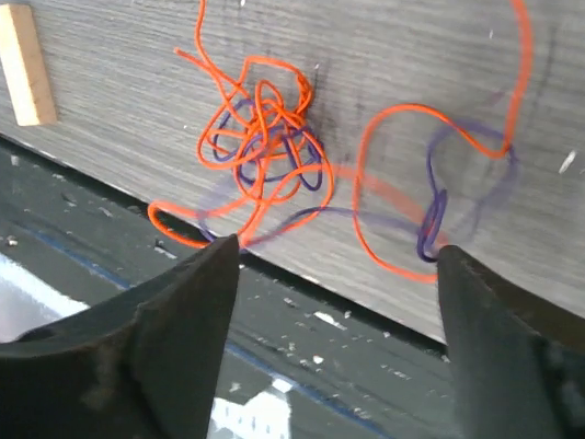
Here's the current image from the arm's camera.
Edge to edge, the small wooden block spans 2.7 centimeters.
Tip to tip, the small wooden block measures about 7.5 centimeters.
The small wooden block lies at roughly 29.3 centimeters from the camera.
